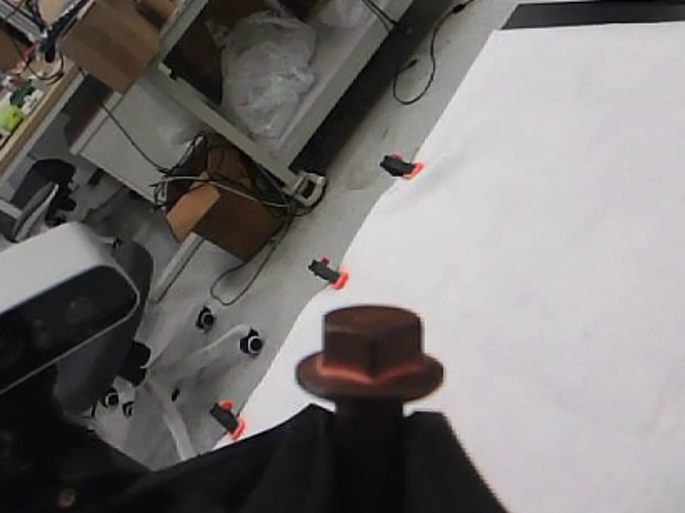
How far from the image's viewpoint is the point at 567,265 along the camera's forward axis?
22.34 inches

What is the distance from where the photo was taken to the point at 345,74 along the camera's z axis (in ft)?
8.588

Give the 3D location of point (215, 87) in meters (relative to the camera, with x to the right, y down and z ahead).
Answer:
(-0.424, -0.566, 2.746)

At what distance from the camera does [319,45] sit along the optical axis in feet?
9.098

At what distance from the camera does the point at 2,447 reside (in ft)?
0.618

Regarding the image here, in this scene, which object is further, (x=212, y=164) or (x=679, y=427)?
(x=212, y=164)

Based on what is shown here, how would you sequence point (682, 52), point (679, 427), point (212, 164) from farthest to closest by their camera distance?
point (212, 164)
point (682, 52)
point (679, 427)

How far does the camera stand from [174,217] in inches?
103.08

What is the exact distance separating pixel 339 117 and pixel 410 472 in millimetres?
2786

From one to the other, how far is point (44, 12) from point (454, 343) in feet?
7.823

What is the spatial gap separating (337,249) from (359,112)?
1.996 ft

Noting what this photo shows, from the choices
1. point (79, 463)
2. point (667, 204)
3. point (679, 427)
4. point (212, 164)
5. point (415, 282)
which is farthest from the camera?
point (212, 164)

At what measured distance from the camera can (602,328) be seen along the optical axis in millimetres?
515

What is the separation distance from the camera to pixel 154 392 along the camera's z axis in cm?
252.7

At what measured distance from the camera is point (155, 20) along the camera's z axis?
235.5 centimetres

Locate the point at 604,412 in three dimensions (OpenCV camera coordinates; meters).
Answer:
(0.152, 0.091, 0.482)

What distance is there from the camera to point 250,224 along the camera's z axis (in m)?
2.623

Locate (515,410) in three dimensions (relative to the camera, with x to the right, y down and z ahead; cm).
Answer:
(11.2, 9.9, 53.2)

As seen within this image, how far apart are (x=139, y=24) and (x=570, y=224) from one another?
188.2 centimetres

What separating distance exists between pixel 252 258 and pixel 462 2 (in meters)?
1.078

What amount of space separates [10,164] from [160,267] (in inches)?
25.43

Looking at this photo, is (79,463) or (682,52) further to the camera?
(682,52)

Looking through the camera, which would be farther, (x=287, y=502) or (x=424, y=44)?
(x=424, y=44)
